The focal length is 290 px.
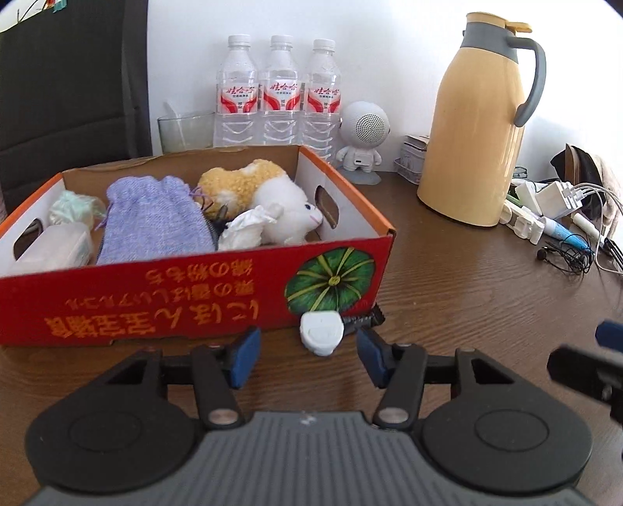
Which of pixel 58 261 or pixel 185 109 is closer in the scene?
pixel 58 261

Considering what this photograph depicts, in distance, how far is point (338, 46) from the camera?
38.2 cm

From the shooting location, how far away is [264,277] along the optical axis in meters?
0.16

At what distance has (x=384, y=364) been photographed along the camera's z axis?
97mm

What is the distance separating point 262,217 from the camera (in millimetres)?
241

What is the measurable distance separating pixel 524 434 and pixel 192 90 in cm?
50.2

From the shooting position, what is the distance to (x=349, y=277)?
0.18 meters

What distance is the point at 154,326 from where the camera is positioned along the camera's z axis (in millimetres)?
164

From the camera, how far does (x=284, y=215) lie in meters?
0.26

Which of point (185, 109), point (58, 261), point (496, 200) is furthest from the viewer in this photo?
point (185, 109)

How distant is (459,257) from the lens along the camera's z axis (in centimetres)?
29.8

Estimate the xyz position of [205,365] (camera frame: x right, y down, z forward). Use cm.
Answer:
(-3.2, 3.3, 8.2)

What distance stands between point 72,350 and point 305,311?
17.7 centimetres

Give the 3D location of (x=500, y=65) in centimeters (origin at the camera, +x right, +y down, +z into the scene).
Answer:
(24.8, -25.3, 25.1)

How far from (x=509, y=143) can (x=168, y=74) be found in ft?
1.65

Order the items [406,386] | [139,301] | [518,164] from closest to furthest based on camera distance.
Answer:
[406,386]
[139,301]
[518,164]

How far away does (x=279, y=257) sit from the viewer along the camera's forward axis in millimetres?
158

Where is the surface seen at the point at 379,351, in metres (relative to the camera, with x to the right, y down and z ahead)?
(0.027, 0.035, 0.105)

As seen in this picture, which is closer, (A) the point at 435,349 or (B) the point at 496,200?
(A) the point at 435,349

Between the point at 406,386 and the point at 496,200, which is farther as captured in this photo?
the point at 496,200

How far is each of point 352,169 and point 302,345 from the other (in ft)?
1.17

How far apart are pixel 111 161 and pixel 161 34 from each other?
0.715 ft

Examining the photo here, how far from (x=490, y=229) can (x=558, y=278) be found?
128 mm
